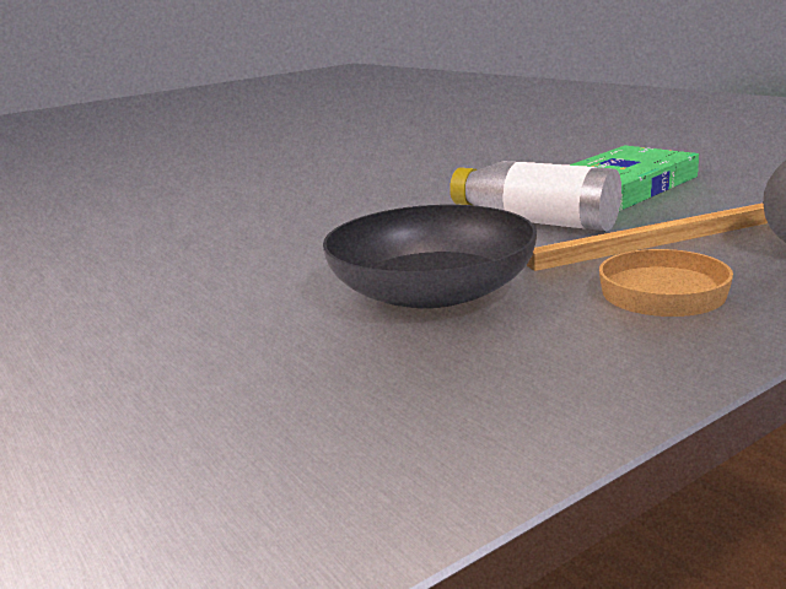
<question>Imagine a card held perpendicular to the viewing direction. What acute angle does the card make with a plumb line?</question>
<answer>roughly 22 deg</answer>
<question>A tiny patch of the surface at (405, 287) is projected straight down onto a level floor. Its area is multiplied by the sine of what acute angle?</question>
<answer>roughly 20 deg</answer>
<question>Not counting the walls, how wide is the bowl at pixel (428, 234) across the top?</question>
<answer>roughly 12.8 cm</answer>
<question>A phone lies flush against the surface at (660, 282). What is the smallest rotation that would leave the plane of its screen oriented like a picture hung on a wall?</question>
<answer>roughly 90 deg</answer>
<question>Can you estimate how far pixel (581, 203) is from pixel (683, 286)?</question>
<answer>roughly 12.1 cm</answer>
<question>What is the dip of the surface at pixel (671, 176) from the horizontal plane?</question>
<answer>roughly 90 deg</answer>
